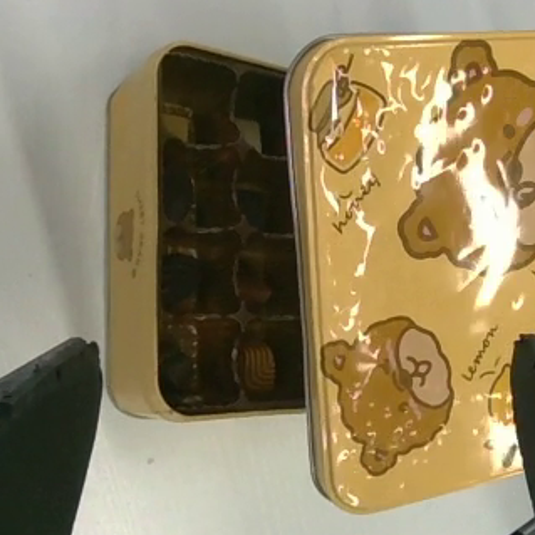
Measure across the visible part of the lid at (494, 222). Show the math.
True size ≈ 17.2 cm
Edges: (491, 34), (500, 475)
Size in the image = √((500 - 491)² + (475 - 34)²) = 441 px
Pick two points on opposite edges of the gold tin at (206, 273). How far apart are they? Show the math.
True size ≈ 18.1 cm
Edges: (206, 47), (206, 418)
Size in the image = 418 - 47 = 371 px
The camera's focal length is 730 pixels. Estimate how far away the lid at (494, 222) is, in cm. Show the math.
Distance from the camera = focal length × true size / size in the image = 730 × 17.2 / 441 = 28.5 cm
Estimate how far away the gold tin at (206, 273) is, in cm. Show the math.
Distance from the camera = focal length × true size / size in the image = 730 × 18.1 / 371 = 35.6 cm
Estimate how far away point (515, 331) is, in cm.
28.6
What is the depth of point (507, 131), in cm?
27.5
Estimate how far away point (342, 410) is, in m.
0.261
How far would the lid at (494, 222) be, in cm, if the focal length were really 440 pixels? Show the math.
Distance from the camera = focal length × true size / size in the image = 440 × 17.2 / 441 = 17.2 cm
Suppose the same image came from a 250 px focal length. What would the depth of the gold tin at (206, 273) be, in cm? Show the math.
Distance from the camera = focal length × true size / size in the image = 250 × 18.1 / 371 = 12.2 cm
